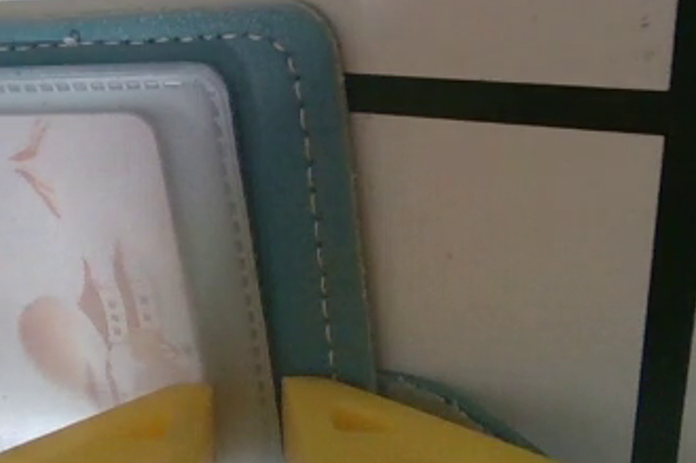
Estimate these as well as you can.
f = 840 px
Fingertips to the blossom-print card at (5,244), what's the distance? Answer in mm. About 36 mm.
